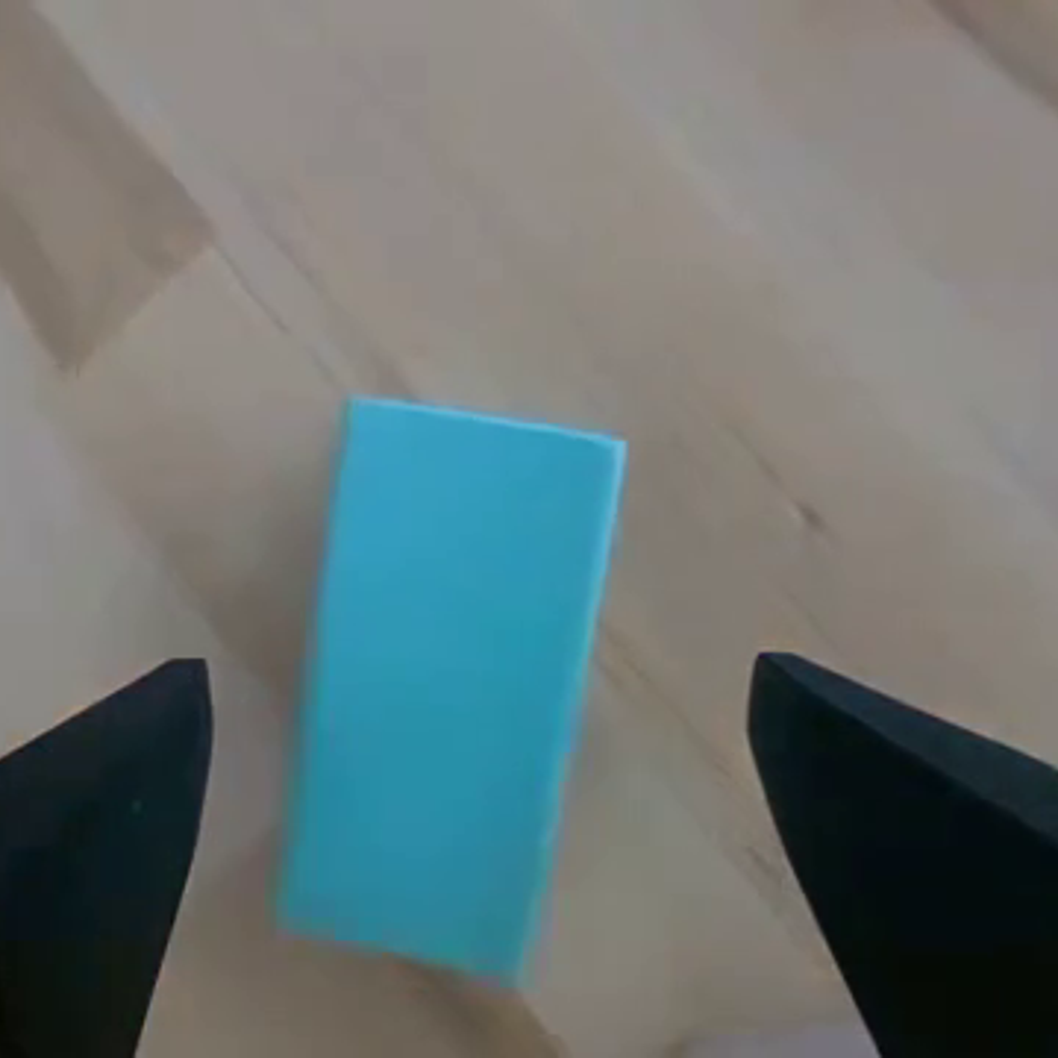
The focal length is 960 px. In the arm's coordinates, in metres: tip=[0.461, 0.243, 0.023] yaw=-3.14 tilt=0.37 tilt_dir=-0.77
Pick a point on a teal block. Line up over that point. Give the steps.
Teal block: pixel (448, 677)
Spot straight below the gripper: (491, 692)
Error right in the picture ~ -0.003 m
Error up in the picture ~ 0.004 m
Picture right, in the arm's axes = (cos(yaw), sin(yaw)) = (cos(-3.14), sin(-3.14)) = (-1.000, -0.002)
Picture up, in the arm's axes = (-sin(yaw), cos(yaw)) = (0.002, -1.000)
Move = error right * picture right + error up * picture up = -0.003 * (-1.000, -0.002) + 0.004 * (0.002, -1.000) = (0.003, -0.004) m
Goal = tip + move = (0.461, 0.243) + (0.003, -0.004) = (0.464, 0.239) m
Length of the move = sqrt(0.003**2 + (-0.004)**2) = 0.005 m
Lined up before moving (within 0.02 m)? 0.005 < 0.02, so yes
